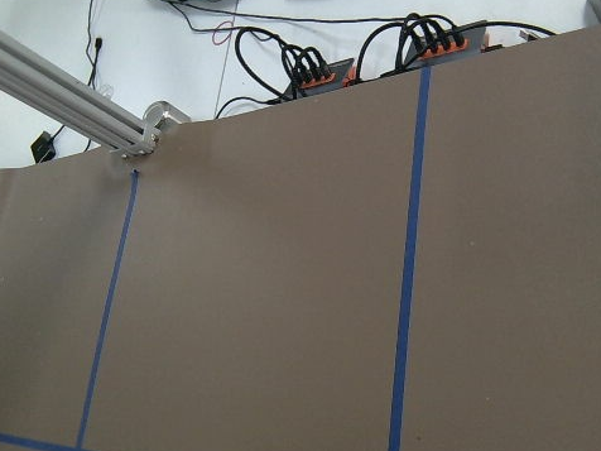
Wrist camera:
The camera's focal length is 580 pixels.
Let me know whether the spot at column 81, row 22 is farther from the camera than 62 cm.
yes
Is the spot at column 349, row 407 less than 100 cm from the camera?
yes
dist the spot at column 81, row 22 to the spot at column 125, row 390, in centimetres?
I get 89.7 cm.
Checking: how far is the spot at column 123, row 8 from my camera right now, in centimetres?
Depth: 117.0 cm.
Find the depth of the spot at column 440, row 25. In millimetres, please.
About 657 mm.
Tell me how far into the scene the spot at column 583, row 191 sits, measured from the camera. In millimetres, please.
It's about 445 mm away.
